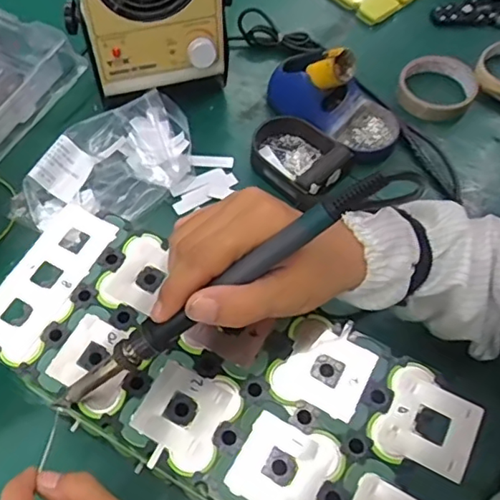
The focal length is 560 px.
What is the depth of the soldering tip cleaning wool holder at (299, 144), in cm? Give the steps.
Opposite edges: (259, 126), (332, 189)
Actual size parallel to the image plane ≈ 10.6 cm
Size in the image = √((332 - 259)² + (189 - 126)²) = 96 px
Distance from the camera = focal length · actual size / size in the image = 560 · 10.6 / 96 = 61.8 cm
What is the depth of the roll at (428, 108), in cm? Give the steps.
Opposite edges: (397, 88), (479, 88)
Actual size parallel to the image plane ≈ 9.6 cm
Size in the image = 479 - 397 = 82 px
Distance from the camera = focal length · actual size / size in the image = 560 · 9.6 / 82 = 65.6 cm
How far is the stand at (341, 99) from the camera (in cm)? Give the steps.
Opposite edges: (279, 63), (399, 135)
Actual size parallel to the image plane ≈ 15.6 cm
Size in the image = √((399 - 279)² + (135 - 63)²) = 140 px
Distance from the camera = focal length · actual size / size in the image = 560 · 15.6 / 140 = 62.4 cm
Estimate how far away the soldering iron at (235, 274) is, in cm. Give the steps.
Opposite edges: (54, 404), (387, 175)
Actual size parallel to the image plane ≈ 22.9 cm
Size in the image = √((387 - 54)² + (404 - 175)²) = 404 px
Distance from the camera = focal length · actual size / size in the image = 560 · 22.9 / 404 = 31.7 cm
